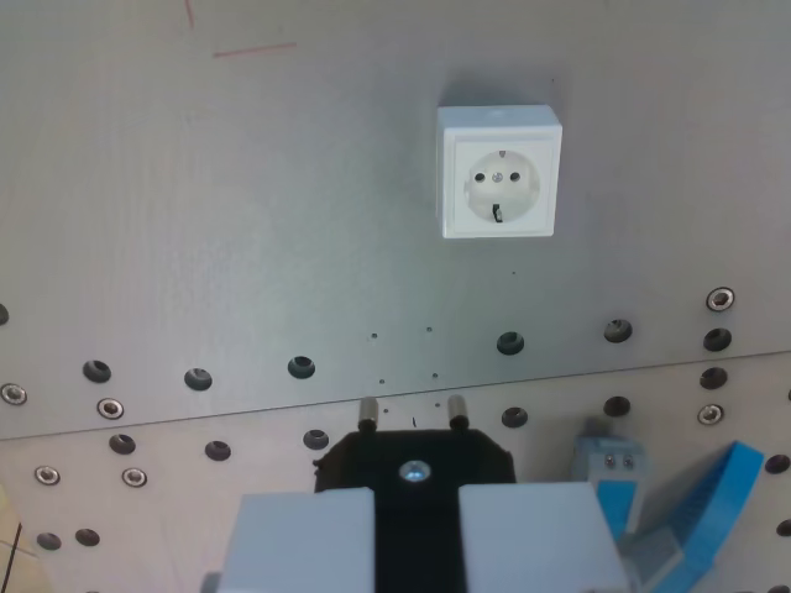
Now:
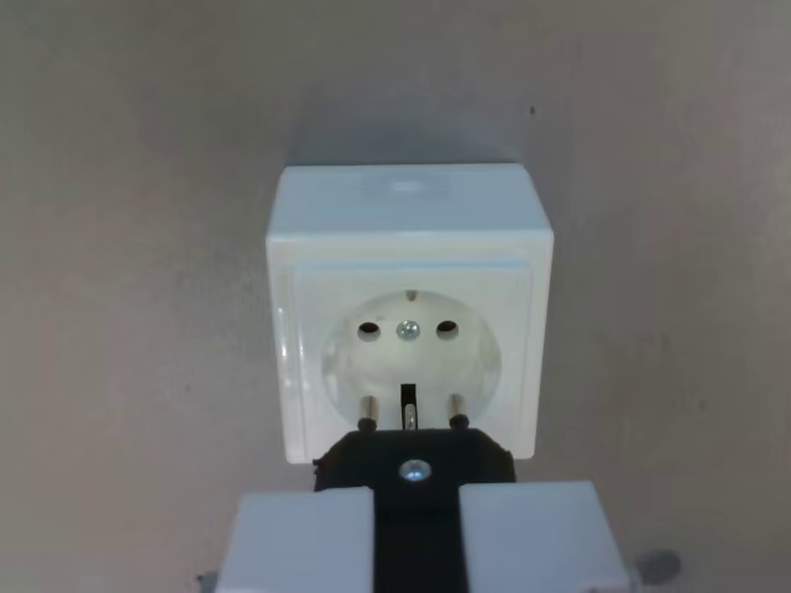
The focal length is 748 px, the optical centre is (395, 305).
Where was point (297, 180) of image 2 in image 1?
[446, 110]
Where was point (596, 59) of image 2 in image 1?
[582, 54]
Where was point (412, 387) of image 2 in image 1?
[497, 205]
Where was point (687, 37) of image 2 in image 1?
[624, 44]
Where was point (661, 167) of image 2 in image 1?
[614, 105]
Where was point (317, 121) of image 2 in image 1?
[454, 84]
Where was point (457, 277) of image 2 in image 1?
[522, 144]
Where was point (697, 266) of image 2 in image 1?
[634, 155]
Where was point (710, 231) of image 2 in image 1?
[639, 137]
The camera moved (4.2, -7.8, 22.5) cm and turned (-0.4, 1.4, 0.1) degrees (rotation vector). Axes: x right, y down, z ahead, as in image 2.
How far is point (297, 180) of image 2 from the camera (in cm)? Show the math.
Match in image 1: (446, 110)
Lens distortion: small
Corrected for the turn = (446, 110) rotated by (0.4, -1.4, -0.1) degrees = (427, 105)
Shift in x = 427 - 297 = 130 px
Pixels from centre = 427 - 395 = 32 px
Depth = (focal length * move right - pixels from centre * move ahead) / shift = (748 * 4.2 - 32 * 22.5) / 130 = (3141.6 - 720) / 130 = 2421.6 / 130 = 18.6 cm
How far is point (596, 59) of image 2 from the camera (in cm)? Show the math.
Match in image 1: (582, 54)
Lens distortion: small
Corrected for the turn = (582, 54) rotated by (0.4, -1.4, -0.1) degrees = (563, 49)
Shift in x = 563 - 596 = -33 px
Pixels from centre = 563 - 395 = 168 px
Depth = (focal length * move right - pixels from centre * move ahead) / shift = (748 * 4.2 - 168 * 22.5) / (-33) = (3141.6 - 3780) / (-33) = -638.4 / (-33) = 19.3 cm
